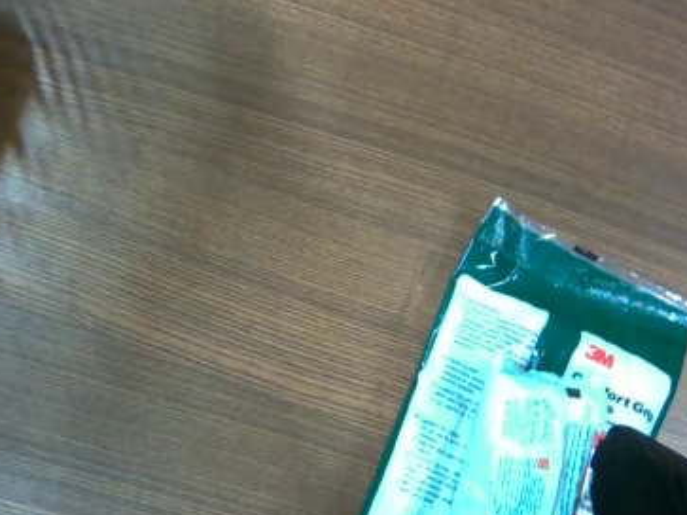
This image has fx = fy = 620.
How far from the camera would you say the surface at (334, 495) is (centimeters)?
31.7 cm

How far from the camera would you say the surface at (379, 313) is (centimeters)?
33.3 cm

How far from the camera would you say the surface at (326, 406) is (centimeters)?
32.1 cm

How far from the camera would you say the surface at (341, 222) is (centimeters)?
33.4 cm

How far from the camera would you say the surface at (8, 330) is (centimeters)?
29.2 cm

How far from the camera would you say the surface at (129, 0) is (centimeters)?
32.3 cm

